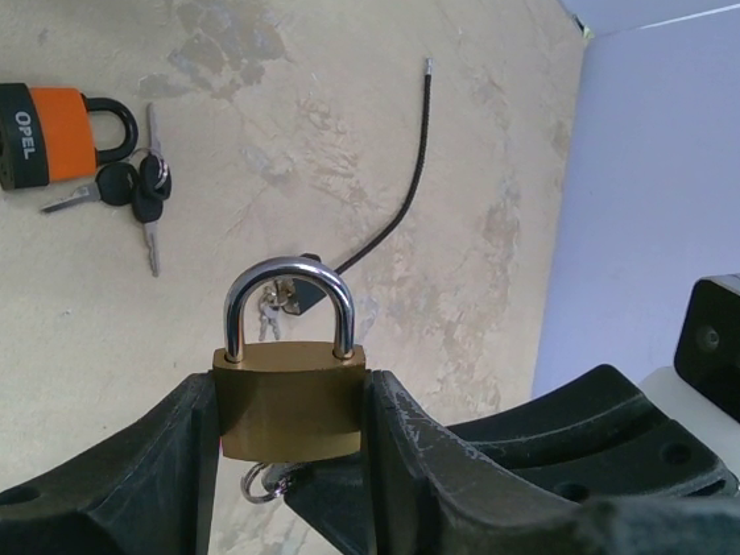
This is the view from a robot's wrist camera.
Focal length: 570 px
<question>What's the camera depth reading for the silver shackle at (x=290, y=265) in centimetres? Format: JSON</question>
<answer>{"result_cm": 12.2}</answer>
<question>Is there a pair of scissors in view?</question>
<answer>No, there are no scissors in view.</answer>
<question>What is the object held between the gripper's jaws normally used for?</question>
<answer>Securing things against unauthorised access</answer>
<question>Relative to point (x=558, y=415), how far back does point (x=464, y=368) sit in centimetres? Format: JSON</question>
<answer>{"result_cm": 40.5}</answer>
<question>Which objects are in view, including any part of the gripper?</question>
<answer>Padlocks, keys, key rings, a black cable with a lock, and black gripper jaws</answer>
